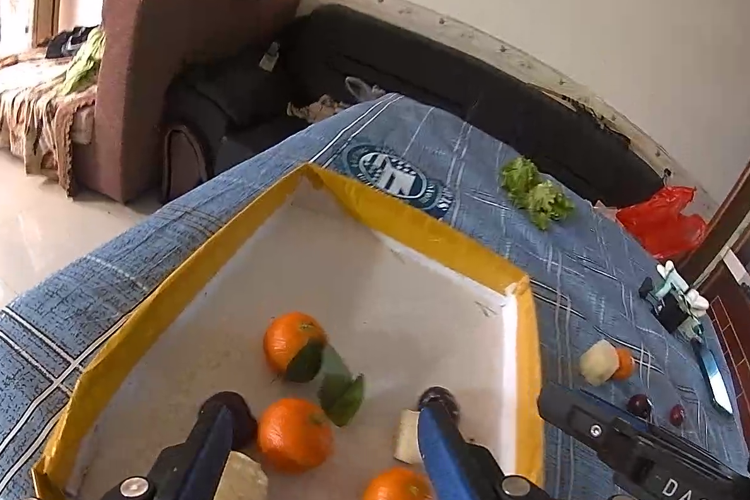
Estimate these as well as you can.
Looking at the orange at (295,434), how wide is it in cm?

3.6

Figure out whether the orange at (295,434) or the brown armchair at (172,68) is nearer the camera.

orange

